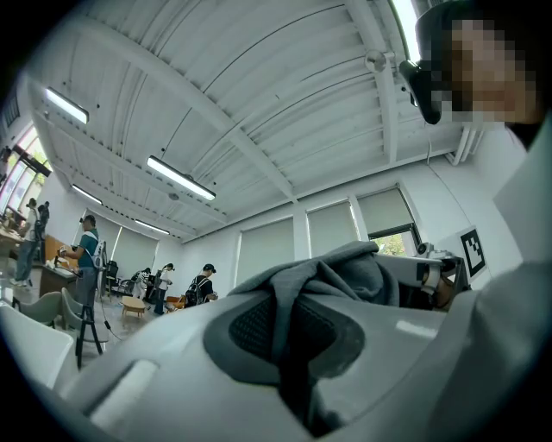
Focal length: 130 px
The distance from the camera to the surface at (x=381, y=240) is 1.61 m.
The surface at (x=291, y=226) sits 2.46 m from the camera.
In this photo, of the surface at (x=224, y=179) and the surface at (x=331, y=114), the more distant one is the surface at (x=224, y=179).
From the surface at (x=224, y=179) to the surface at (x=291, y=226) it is 1.51 m.
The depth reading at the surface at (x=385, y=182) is 1.67 m.
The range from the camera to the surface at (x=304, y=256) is 2.01 m.
